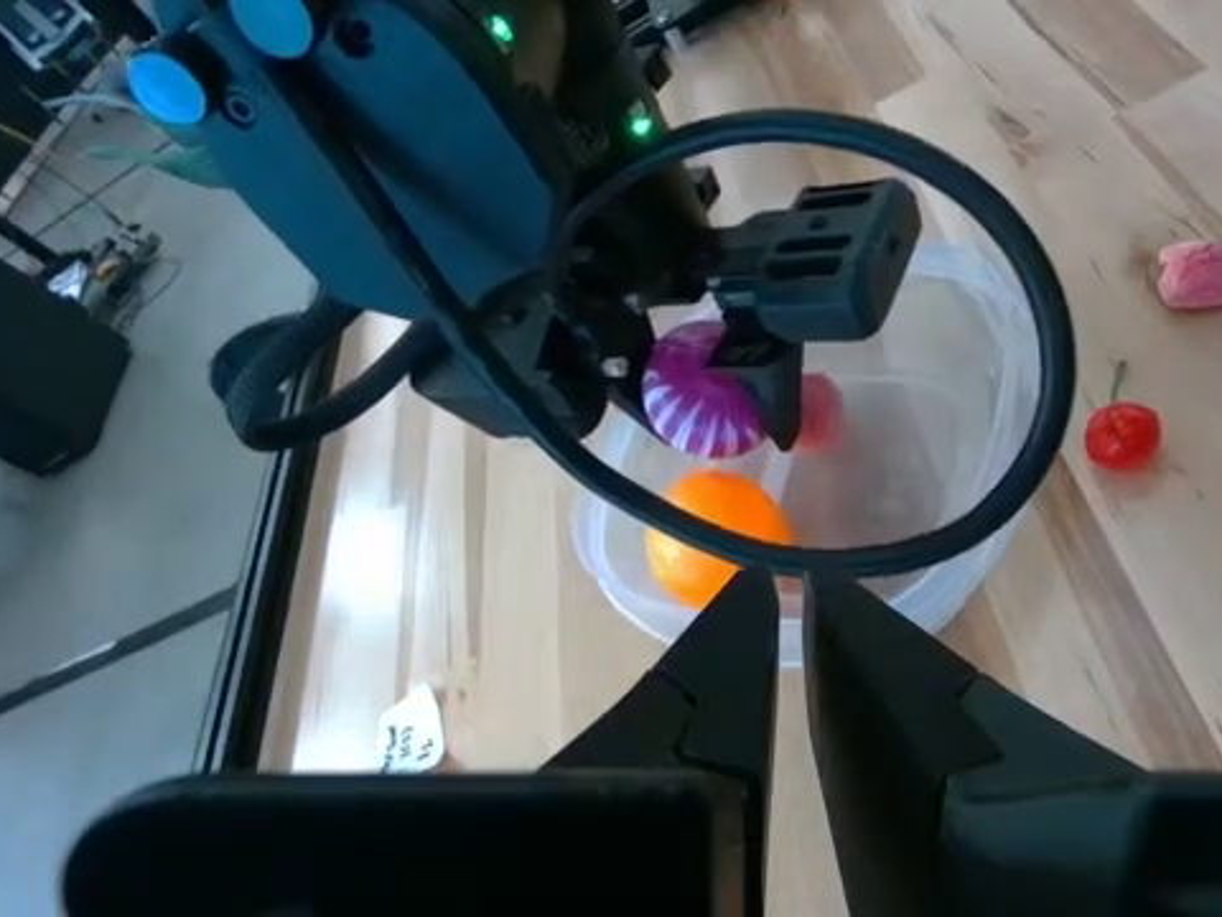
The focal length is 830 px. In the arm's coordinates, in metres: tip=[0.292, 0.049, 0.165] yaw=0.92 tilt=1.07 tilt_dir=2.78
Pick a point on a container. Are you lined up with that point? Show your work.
Container: pixel (938, 378)
Going straight down, the gripper lands at: (1048, 860)
Gap right in the image ≈ -0.002 m
Gap up in the image ≈ 0.179 m
Image right, in the arm's axes = (cos(yaw), sin(yaw)) = (cos(0.92), sin(0.92)) = (0.606, 0.796)
Image up, in the arm's axes = (-sin(yaw), cos(yaw)) = (-0.796, 0.606)
Move = gap right × image right + gap up × image up = -0.002 × (0.606, 0.796) + 0.179 × (-0.796, 0.606) = (-0.144, 0.107) m
Goal = tip + move = (0.292, 0.049) + (-0.144, 0.107) = (0.148, 0.156) m
Distance to move = √((-0.144)² + 0.107²) = 0.179 m
Lined up (within 0.02 m)? 0.179 ≥ 0.02, so no
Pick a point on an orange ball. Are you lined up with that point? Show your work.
Orange ball: pixel (724, 497)
Going straight down, the gripper lands at: (1048, 860)
Gap right in the image ≈ -0.078 m
Gap up in the image ≈ 0.120 m
Image right, in the arm's axes = (cos(yaw), sin(yaw)) = (cos(0.92), sin(0.92)) = (0.606, 0.796)
Image up, in the arm's axes = (-sin(yaw), cos(yaw)) = (-0.796, 0.606)
Move = gap right × image right + gap up × image up = -0.078 × (0.606, 0.796) + 0.120 × (-0.796, 0.606) = (-0.143, 0.011) m
Goal = tip + move = (0.292, 0.049) + (-0.143, 0.011) = (0.149, 0.060) m
Distance to move = √((-0.143)² + 0.011²) = 0.143 m
Lined up (within 0.02 m)? 0.143 ≥ 0.02, so no
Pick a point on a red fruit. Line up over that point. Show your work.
Red fruit: pixel (1123, 424)
Going straight down, the gripper lands at: (1048, 860)
Gap right in the image ≈ 0.055 m
Gap up in the image ≈ 0.125 m
Image right, in the arm's axes = (cos(yaw), sin(yaw)) = (cos(0.92), sin(0.92)) = (0.606, 0.796)
Image up, in the arm's axes = (-sin(yaw), cos(yaw)) = (-0.796, 0.606)
Move = gap right × image right + gap up × image up = 0.055 × (0.606, 0.796) + 0.125 × (-0.796, 0.606) = (-0.066, 0.120) m
Goal = tip + move = (0.292, 0.049) + (-0.066, 0.120) = (0.226, 0.169) m
Distance to move = √((-0.066)² + 0.120²) = 0.137 m
Lined up to begin with (within 0.02 m)? 0.137 ≥ 0.02, so no
